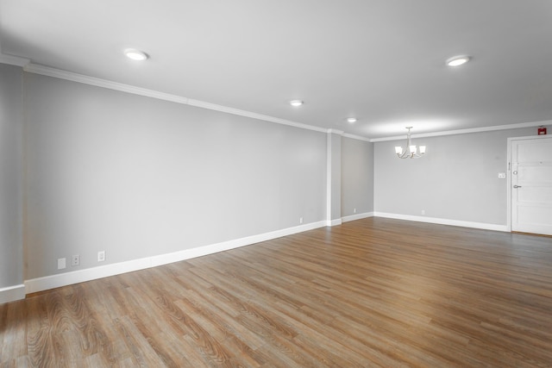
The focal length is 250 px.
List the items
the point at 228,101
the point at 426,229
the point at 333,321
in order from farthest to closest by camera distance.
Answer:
the point at 426,229 > the point at 228,101 > the point at 333,321

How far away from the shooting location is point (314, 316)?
239 centimetres

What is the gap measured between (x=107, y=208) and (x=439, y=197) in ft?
25.3

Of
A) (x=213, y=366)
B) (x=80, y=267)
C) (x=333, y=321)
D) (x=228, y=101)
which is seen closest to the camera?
(x=213, y=366)

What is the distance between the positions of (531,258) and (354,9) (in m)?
4.90

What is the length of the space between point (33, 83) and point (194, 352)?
3.33 m

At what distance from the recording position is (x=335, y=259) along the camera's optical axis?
402 cm

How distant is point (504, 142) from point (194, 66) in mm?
7143

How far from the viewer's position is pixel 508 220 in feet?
19.7

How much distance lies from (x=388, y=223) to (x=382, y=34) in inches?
233

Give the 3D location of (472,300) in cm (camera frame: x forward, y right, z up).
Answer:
(271, 209, -124)

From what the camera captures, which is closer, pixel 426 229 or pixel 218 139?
pixel 218 139

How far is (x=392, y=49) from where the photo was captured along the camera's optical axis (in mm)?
2418

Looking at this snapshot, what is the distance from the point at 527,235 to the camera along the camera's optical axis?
567 centimetres

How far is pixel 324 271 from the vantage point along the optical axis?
354 centimetres

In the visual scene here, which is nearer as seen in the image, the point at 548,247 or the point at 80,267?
the point at 80,267

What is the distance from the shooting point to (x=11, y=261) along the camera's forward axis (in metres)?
2.62

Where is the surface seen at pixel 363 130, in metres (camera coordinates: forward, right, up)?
(6.75, 2.33, 1.42)

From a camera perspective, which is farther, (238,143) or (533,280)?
(238,143)

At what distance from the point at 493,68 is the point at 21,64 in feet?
16.6

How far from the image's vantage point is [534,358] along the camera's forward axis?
6.06 ft

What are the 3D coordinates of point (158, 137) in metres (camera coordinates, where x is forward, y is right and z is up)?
(3.71, -1.72, 0.68)

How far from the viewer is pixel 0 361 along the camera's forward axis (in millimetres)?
1803
